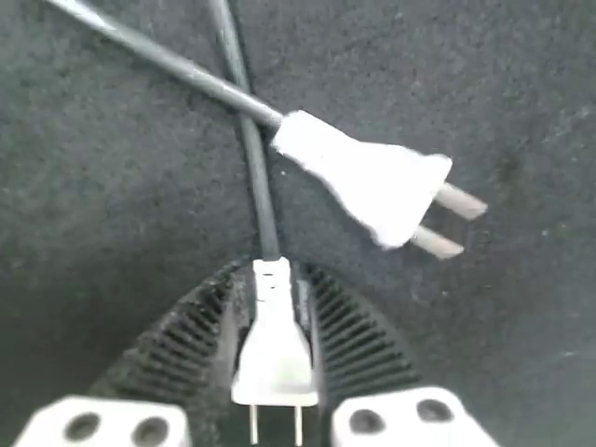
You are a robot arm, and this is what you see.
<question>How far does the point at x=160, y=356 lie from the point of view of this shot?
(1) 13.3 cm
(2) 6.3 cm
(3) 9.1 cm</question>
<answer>3</answer>
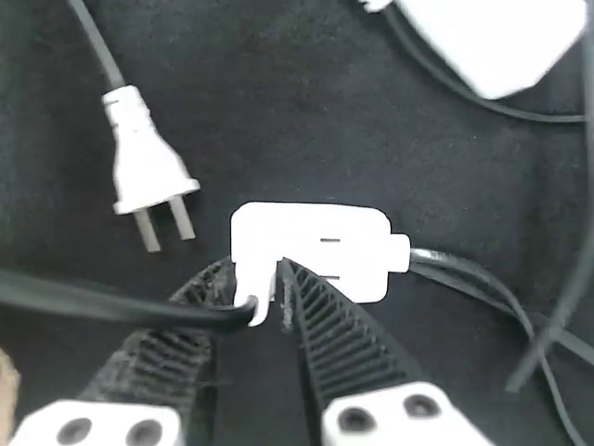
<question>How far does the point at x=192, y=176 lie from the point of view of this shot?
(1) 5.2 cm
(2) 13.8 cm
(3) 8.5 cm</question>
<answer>2</answer>
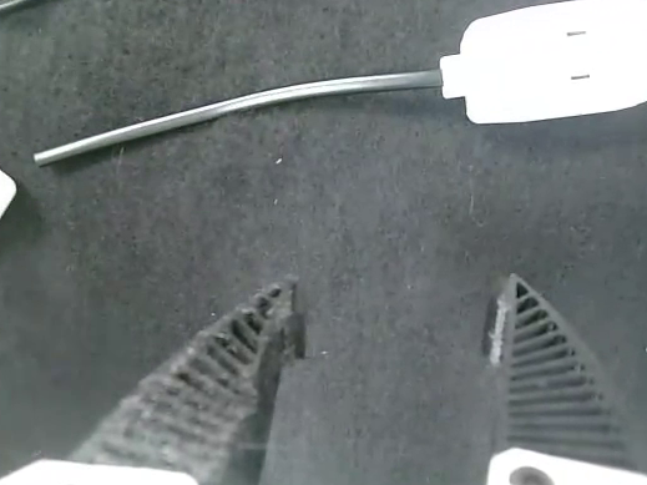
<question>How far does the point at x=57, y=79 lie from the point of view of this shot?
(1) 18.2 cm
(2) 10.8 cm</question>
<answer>1</answer>
